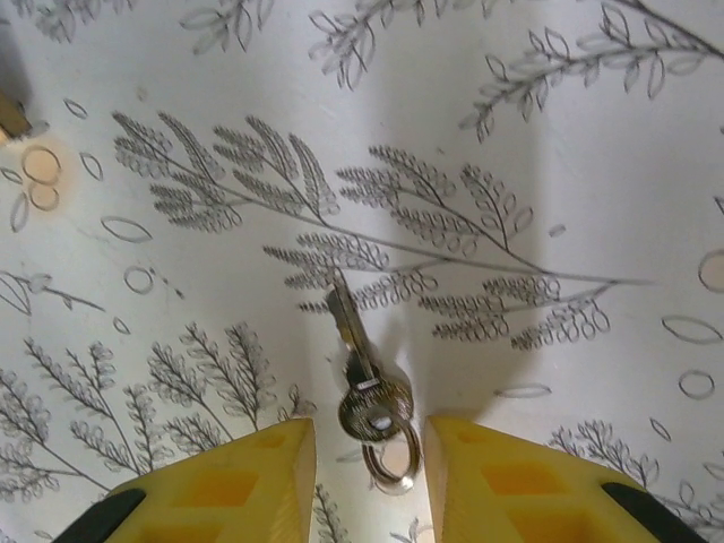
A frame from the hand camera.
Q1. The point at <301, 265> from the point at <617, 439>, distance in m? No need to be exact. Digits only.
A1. 0.07

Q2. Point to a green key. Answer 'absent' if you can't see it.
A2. absent

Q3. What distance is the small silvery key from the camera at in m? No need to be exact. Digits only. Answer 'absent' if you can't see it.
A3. 0.09

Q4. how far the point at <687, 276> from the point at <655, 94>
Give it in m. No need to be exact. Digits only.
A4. 0.03

